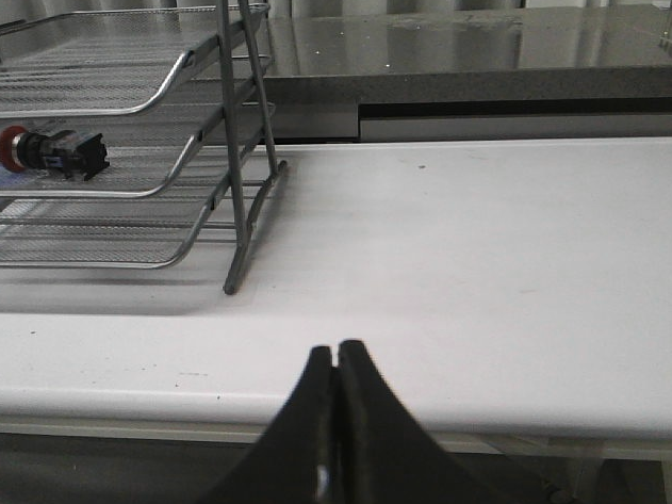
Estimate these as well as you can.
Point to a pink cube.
I don't see any pink cube in this image.
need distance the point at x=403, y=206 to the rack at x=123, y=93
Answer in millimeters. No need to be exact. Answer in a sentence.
The actual distance between the point at x=403, y=206 and the rack at x=123, y=93 is close to 298 mm.
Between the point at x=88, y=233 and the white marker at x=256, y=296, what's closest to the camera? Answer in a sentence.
The camera can't see the white marker from here.
